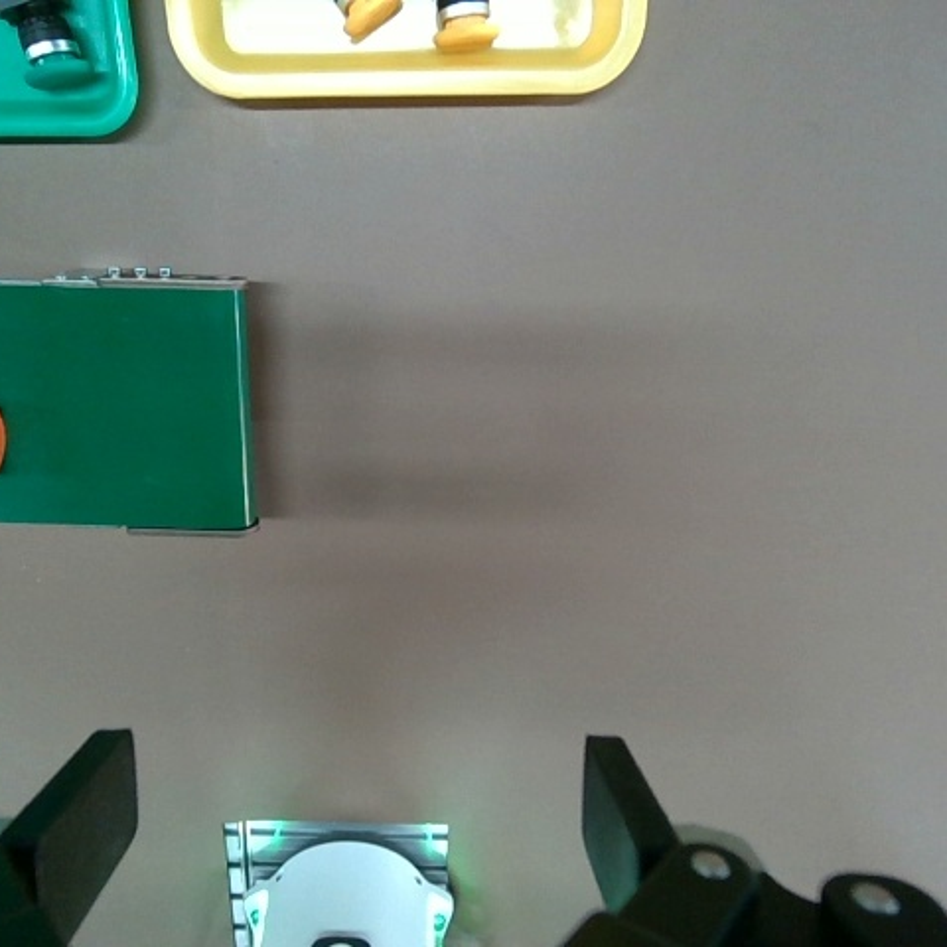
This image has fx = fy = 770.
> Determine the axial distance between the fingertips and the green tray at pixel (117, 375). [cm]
Roughly 29.9 centimetres
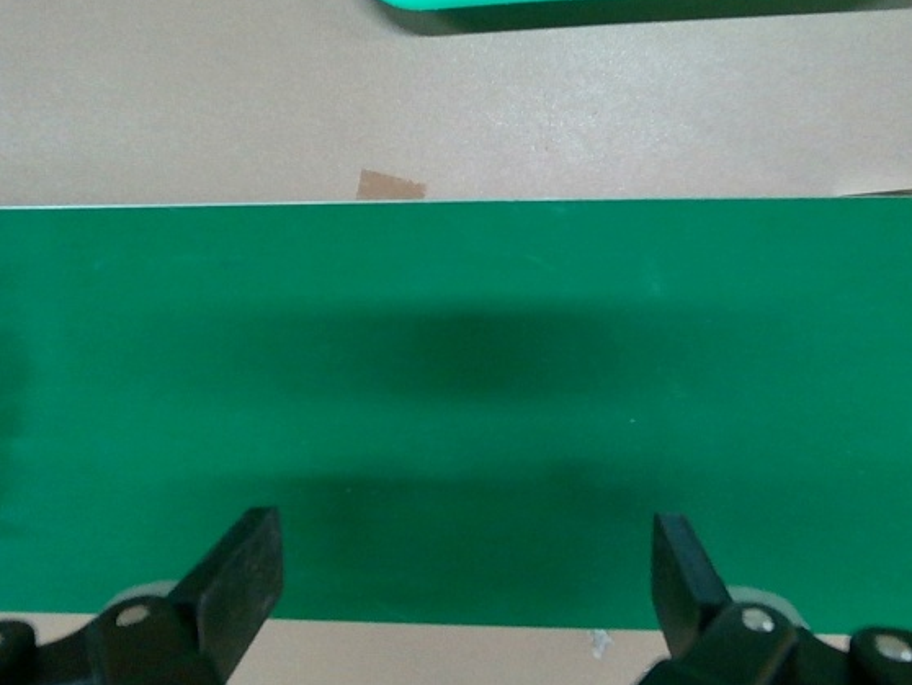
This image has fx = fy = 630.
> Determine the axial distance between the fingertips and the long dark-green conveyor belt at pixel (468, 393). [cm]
Roughly 5.0 centimetres
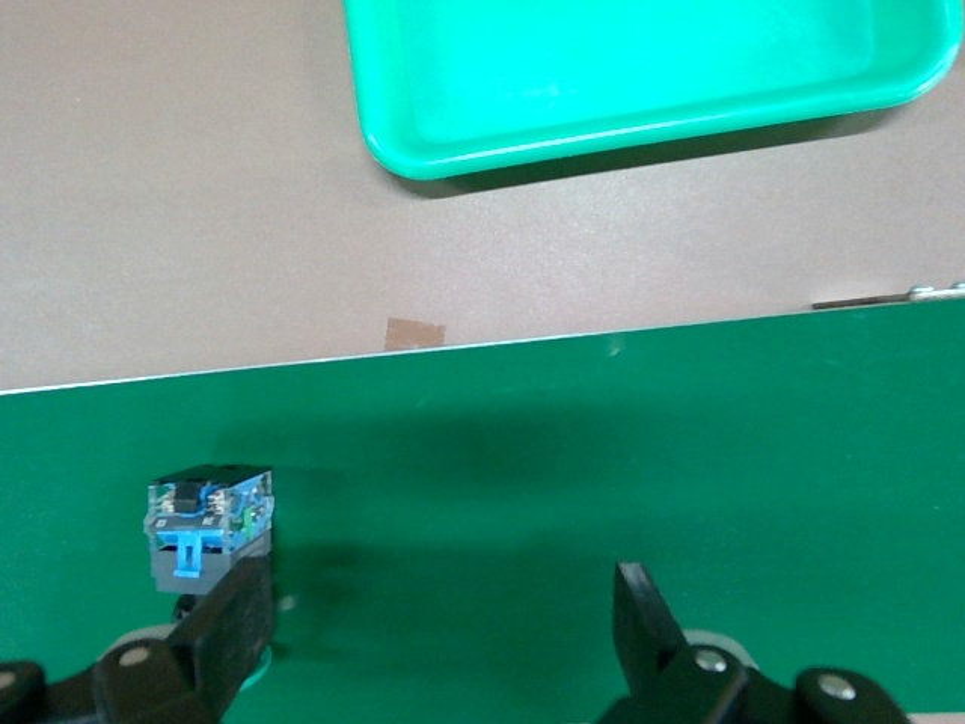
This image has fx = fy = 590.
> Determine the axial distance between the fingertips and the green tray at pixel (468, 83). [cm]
Roughly 13.5 centimetres
